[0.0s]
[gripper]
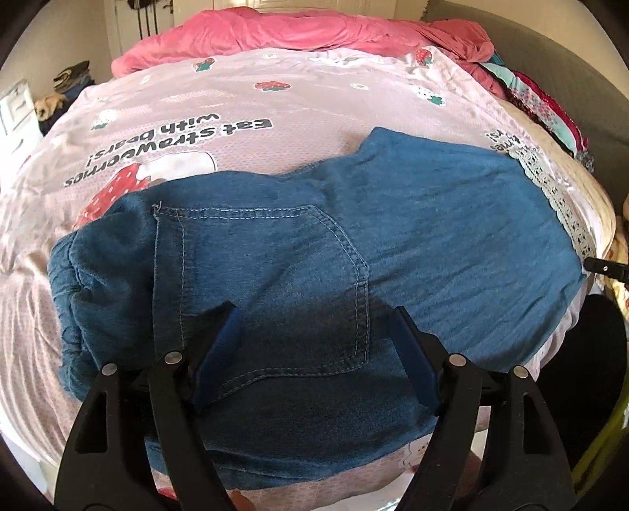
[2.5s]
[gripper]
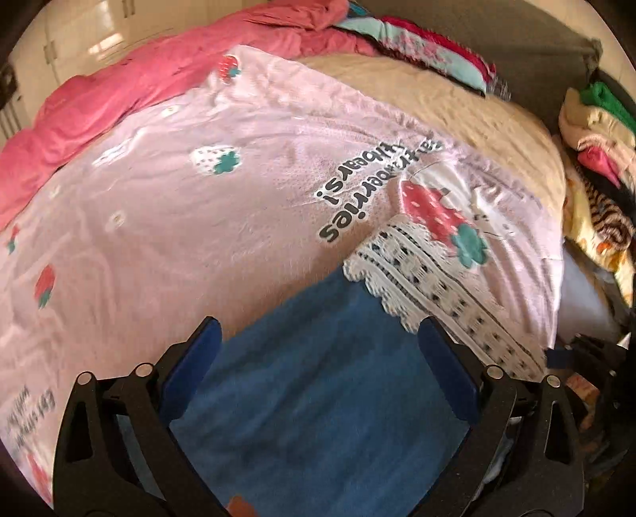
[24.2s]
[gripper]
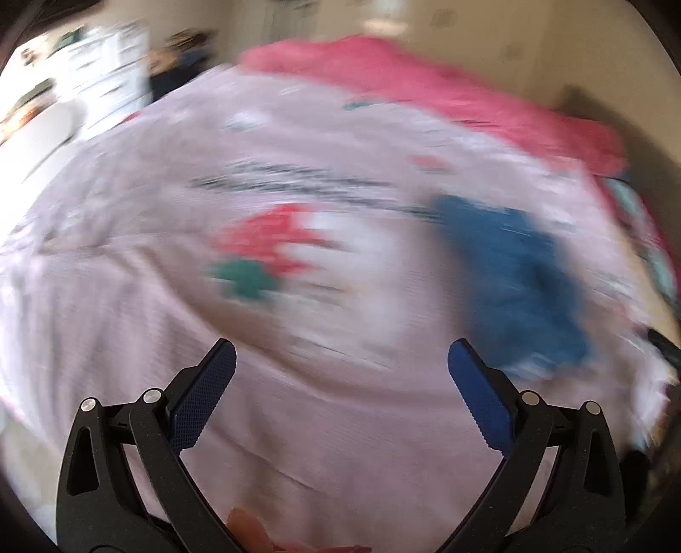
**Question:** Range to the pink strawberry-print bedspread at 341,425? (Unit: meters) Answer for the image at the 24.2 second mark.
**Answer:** 0.131

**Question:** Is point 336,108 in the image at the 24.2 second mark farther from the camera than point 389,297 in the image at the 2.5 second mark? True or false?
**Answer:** True

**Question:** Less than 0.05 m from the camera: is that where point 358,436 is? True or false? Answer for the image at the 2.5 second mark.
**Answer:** False

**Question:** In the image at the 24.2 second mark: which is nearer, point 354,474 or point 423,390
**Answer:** point 354,474

